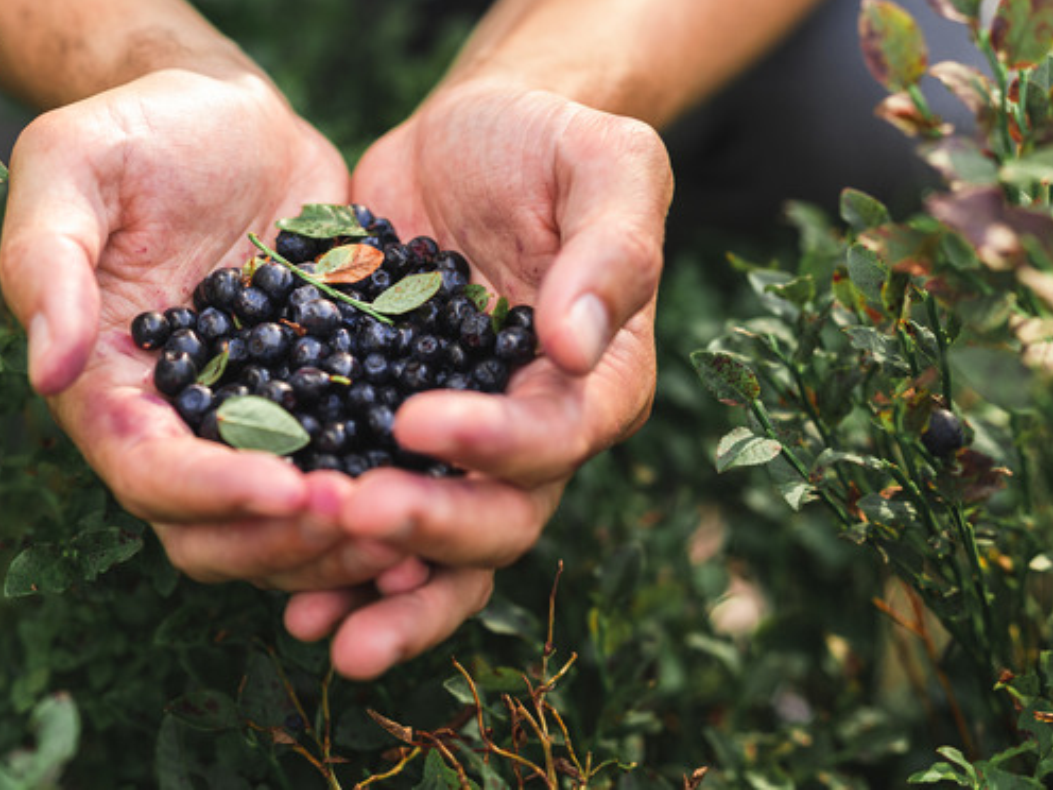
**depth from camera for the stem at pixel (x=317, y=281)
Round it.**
Depth: 45 cm.

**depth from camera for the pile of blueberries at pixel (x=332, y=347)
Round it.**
Depth: 45 cm.

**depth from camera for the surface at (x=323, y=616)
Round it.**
Depth: 39 cm.

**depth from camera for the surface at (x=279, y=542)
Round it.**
Depth: 37 cm.

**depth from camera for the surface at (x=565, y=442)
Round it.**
Depth: 38 cm.

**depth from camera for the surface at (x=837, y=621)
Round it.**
Depth: 53 cm.

